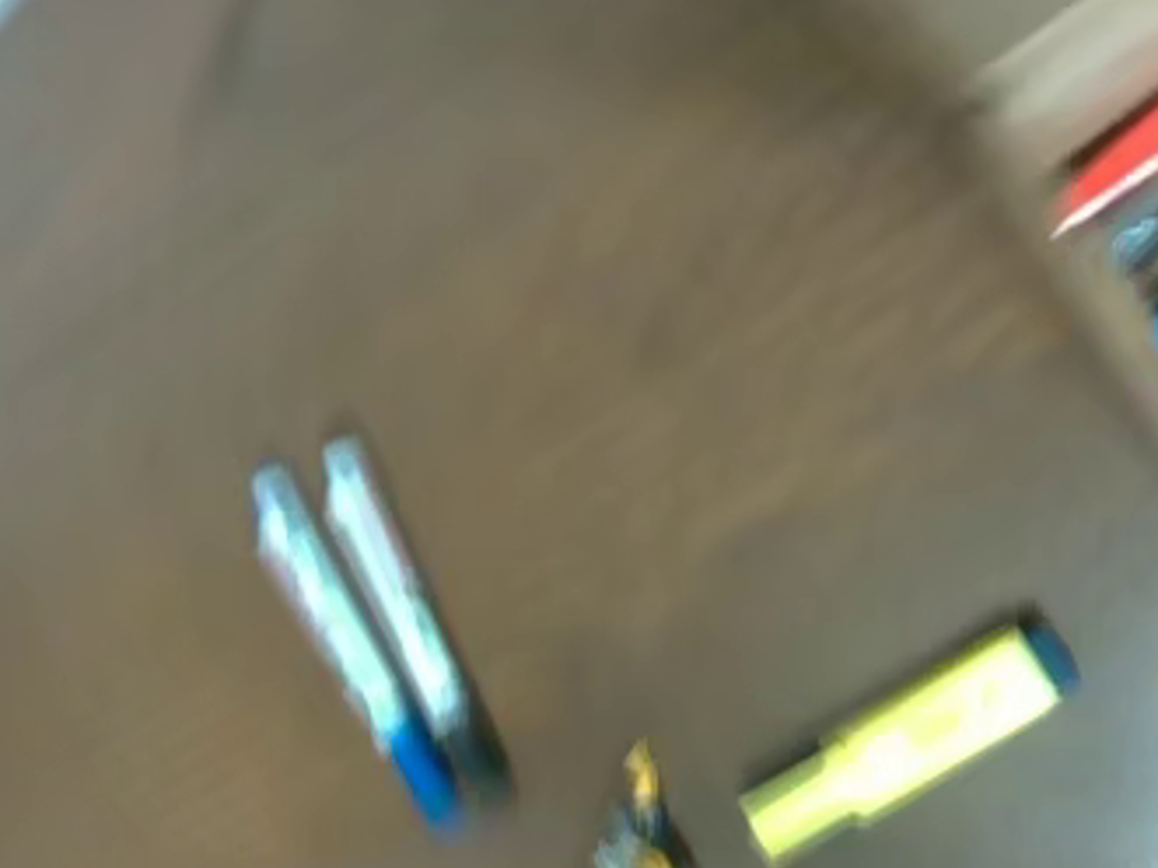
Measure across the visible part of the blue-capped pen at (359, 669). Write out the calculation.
Actual size ≈ 15.1 cm
Edge pixels: (256, 478), (444, 827)
Size in the image = √((444 − 256)² + (827 − 478)²) = 396 px
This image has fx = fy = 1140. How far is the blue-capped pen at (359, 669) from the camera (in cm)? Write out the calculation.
Distance = focal length × actual size / size in the image = 1140 × 15.1 / 396 = 43.5 cm
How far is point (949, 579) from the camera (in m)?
0.36
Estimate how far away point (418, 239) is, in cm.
40.5
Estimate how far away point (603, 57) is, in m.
0.38
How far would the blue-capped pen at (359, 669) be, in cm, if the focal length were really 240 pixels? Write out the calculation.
Distance = focal length × actual size / size in the image = 240 × 15.1 / 396 = 9.2 cm
